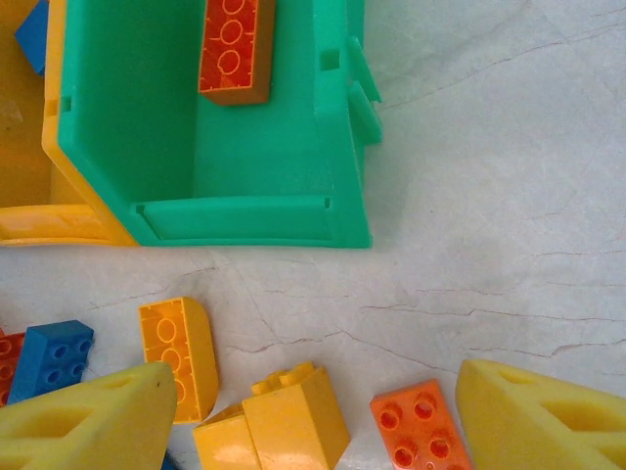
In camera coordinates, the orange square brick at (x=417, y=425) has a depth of 16.6 cm.
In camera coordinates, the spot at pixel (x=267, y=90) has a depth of 20.6 cm.
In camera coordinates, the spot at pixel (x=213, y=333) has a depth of 21.8 cm.
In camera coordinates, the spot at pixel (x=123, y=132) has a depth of 17.5 cm.
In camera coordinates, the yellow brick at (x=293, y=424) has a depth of 16.4 cm.
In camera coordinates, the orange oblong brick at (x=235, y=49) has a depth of 19.7 cm.
